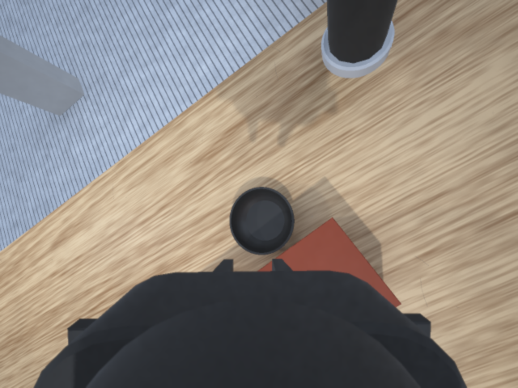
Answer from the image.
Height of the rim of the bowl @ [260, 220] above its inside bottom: 21 mm
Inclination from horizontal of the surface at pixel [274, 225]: 0 deg
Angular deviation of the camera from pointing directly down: 19 deg
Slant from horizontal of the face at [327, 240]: 0 deg
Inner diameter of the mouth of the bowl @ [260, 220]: 85 mm
